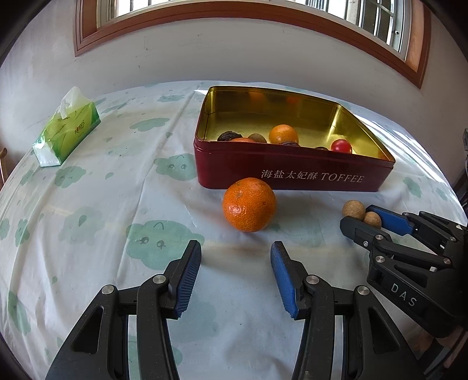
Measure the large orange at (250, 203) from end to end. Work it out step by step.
Physical span: about 4.0 cm
Opposite edges: (230, 223), (269, 185)
Span in the image = sqrt((269 - 230)^2 + (223 - 185)^2) = 54 px
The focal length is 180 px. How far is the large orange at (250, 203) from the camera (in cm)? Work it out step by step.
Distance = focal length * physical span / span in the image = 180 * 4.0 / 54 = 13.3 cm
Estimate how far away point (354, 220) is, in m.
0.131
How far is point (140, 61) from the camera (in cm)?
44.5
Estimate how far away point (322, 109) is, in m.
0.272
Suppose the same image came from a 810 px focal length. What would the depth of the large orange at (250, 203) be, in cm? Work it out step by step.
Distance = focal length * physical span / span in the image = 810 * 4.0 / 54 = 60.0 cm
